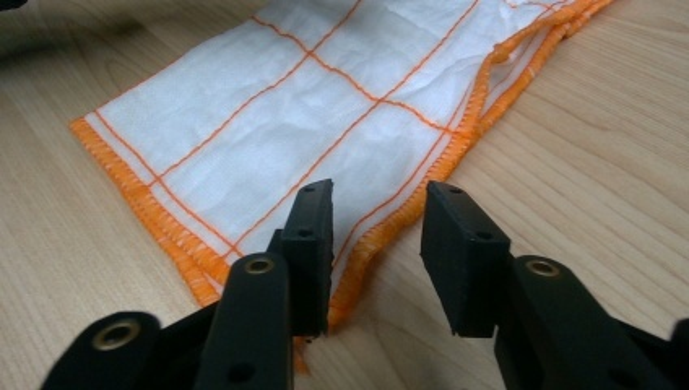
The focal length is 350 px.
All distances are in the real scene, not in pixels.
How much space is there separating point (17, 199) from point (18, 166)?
0.018 m

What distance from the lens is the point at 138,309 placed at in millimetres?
117

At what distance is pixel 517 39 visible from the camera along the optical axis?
0.154 meters

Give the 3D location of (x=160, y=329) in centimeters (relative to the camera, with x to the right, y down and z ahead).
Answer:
(-3.2, 2.3, 6.0)

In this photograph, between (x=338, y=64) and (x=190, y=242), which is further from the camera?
(x=338, y=64)

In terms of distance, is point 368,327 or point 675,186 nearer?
point 368,327

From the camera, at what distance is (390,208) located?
0.428 feet

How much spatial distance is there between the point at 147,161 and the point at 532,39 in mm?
179

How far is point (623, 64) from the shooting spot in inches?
6.80

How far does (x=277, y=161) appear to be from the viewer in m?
0.142

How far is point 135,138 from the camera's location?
14.7 centimetres

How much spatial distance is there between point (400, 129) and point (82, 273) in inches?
5.16

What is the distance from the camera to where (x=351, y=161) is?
0.462 ft

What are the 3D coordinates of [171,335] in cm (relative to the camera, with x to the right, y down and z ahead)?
(-3.1, 2.6, 6.4)

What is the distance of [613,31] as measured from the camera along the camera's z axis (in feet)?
0.608

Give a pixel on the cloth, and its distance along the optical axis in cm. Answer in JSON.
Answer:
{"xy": [325, 104], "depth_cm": 15.5}

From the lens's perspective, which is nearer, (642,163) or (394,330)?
(394,330)

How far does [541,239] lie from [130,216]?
154 mm
